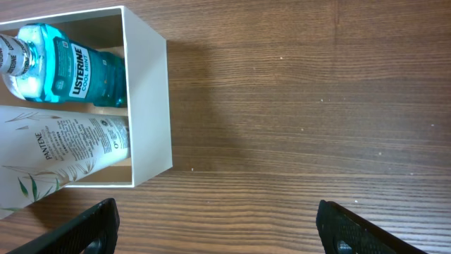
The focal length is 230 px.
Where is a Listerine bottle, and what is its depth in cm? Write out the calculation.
Position in the image: (55, 71)
Endpoints: (60, 102), (65, 34)
Size in pixels = √((65 − 60)² + (102 − 34)²) = 68 px
Actual size ≈ 7.0 cm
Depth = focal length × actual size ÷ size in pixels = 230 × 7.0 ÷ 68 = 23.7 cm
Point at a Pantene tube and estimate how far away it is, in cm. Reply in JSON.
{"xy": [61, 144], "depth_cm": 17.8}
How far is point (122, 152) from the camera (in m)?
0.237
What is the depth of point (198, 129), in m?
0.325
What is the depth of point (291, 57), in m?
0.300
